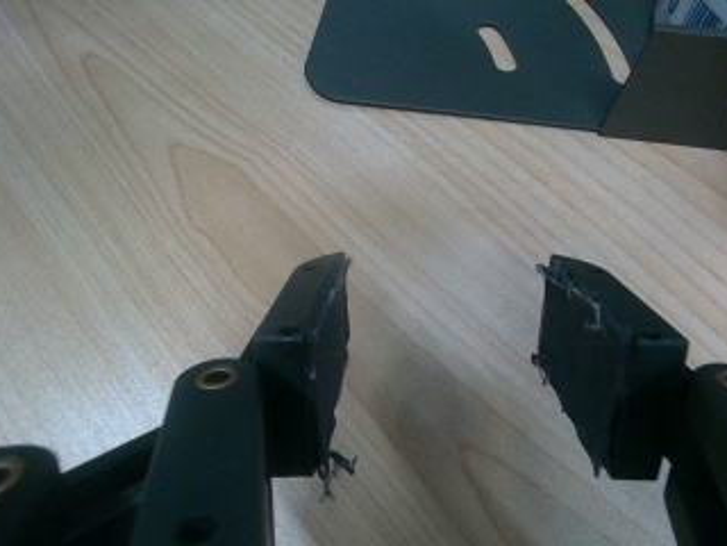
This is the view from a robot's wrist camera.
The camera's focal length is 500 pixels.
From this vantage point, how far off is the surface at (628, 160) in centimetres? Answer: Roughly 15.1 cm
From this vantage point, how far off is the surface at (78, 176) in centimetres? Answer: Roughly 16.1 cm
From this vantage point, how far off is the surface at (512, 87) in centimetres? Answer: Roughly 16.5 cm
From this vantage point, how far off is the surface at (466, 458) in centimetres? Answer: Roughly 11.7 cm
